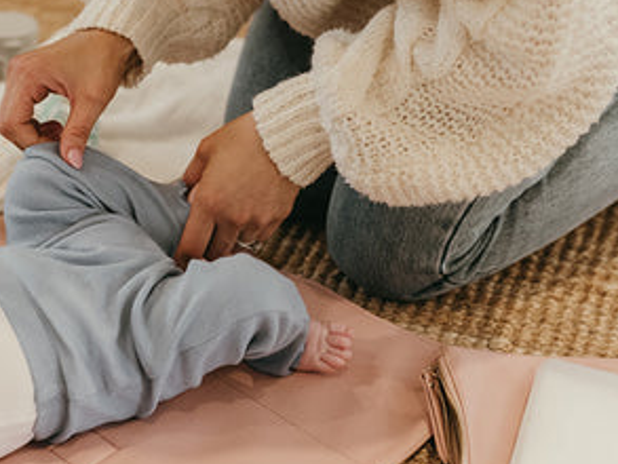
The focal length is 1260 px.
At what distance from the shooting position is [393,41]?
100 centimetres

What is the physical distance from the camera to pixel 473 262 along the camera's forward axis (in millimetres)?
1173

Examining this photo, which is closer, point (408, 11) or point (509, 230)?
point (408, 11)

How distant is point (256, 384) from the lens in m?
1.06

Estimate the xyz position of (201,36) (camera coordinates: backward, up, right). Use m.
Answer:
(-1.21, 0.19, -0.10)

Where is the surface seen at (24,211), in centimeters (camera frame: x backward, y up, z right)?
(-109, 2, -25)

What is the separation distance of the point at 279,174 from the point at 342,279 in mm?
232

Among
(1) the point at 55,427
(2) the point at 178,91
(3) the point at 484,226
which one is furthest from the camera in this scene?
(2) the point at 178,91

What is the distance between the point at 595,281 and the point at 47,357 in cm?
56

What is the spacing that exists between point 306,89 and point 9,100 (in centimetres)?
28

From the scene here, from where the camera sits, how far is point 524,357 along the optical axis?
1077mm

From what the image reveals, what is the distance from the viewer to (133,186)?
3.66 ft

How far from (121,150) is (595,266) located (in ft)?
1.67

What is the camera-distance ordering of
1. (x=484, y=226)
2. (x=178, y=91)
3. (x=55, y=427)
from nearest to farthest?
(x=55, y=427)
(x=484, y=226)
(x=178, y=91)

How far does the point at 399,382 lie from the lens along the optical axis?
108cm

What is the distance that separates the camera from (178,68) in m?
1.48

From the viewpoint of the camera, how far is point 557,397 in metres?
1.02

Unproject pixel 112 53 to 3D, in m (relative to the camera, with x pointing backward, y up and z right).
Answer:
(-1.14, 0.16, -0.18)

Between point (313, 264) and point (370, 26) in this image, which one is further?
point (313, 264)

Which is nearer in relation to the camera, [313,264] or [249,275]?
[249,275]

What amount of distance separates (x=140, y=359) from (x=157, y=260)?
0.10 metres

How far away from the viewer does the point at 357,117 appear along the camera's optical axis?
38.8 inches

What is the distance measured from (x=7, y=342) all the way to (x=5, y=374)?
25 millimetres
